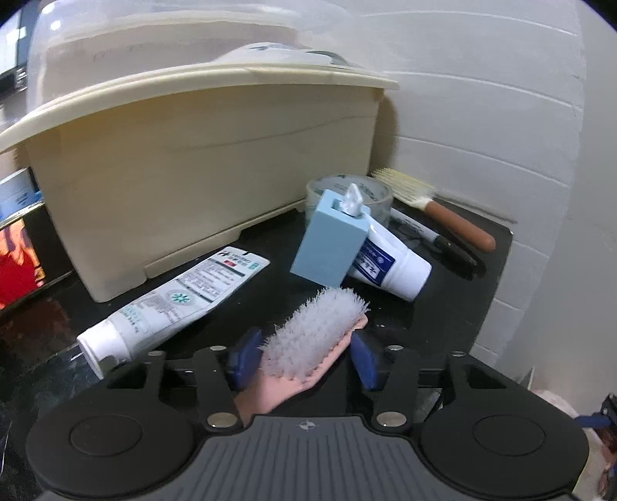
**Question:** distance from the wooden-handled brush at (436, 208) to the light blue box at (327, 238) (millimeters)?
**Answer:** Estimated: 182mm.

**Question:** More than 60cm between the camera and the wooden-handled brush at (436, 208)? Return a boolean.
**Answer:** False

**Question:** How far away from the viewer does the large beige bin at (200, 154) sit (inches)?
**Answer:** I'd say 7.8in.

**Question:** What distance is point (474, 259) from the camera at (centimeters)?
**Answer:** Roughly 24.7cm.

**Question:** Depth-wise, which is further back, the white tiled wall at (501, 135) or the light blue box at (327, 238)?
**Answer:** The white tiled wall.

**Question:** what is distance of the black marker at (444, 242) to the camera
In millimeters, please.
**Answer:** Its depth is about 253mm.

